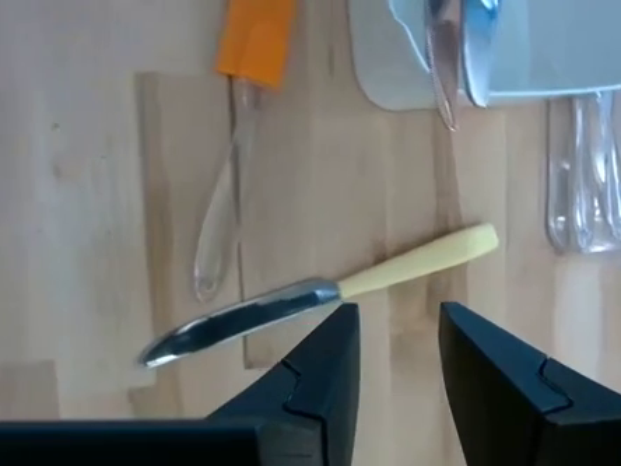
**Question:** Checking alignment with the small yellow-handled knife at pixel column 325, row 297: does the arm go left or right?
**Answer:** Left.

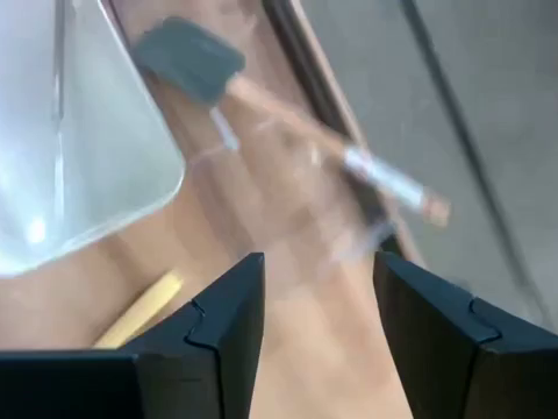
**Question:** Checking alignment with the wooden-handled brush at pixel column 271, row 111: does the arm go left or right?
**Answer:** Left.

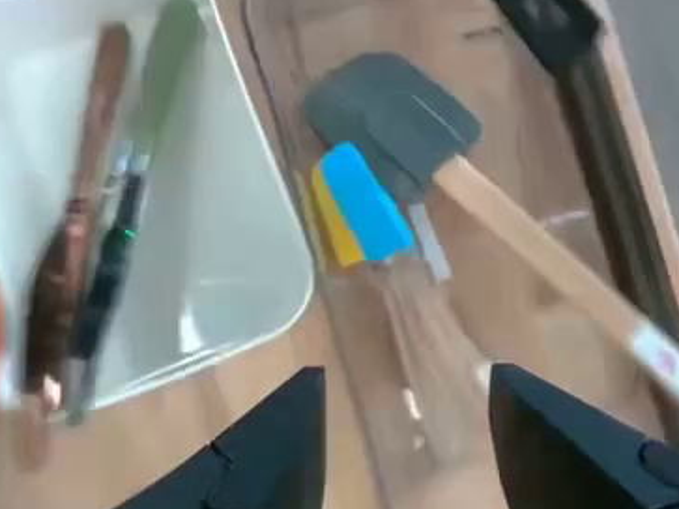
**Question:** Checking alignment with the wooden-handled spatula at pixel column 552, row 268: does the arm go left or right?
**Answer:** Right.

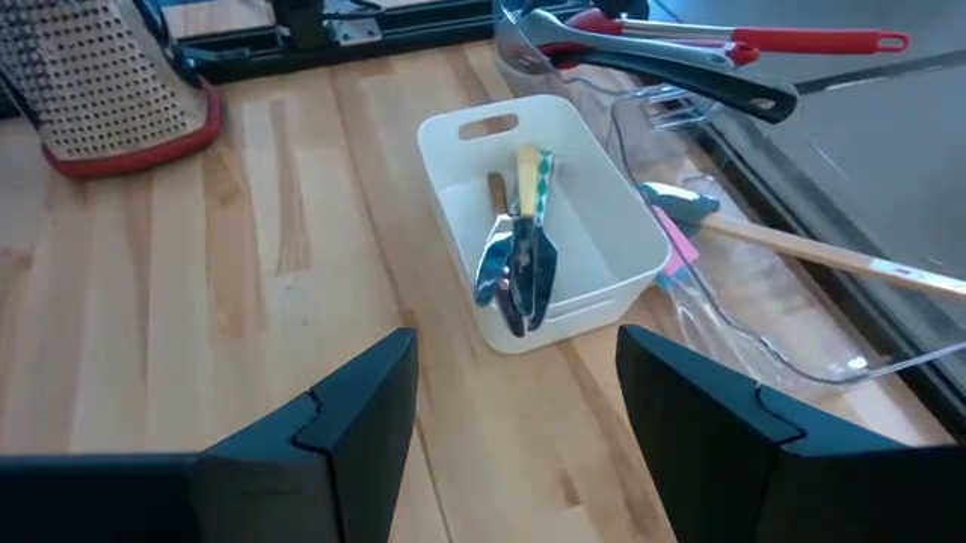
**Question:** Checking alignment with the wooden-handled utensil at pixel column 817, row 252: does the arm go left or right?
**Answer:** Right.

